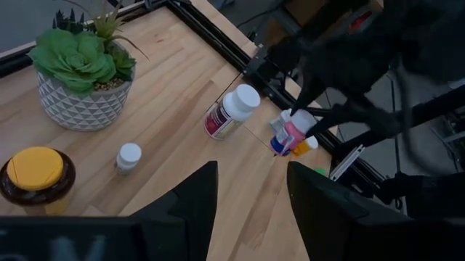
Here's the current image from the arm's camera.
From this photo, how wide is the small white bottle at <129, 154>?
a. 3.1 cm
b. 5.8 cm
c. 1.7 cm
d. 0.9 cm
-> a.
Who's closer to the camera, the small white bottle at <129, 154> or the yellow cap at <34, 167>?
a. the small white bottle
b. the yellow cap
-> b.
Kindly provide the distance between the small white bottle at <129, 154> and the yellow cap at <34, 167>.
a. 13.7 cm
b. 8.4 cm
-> a.
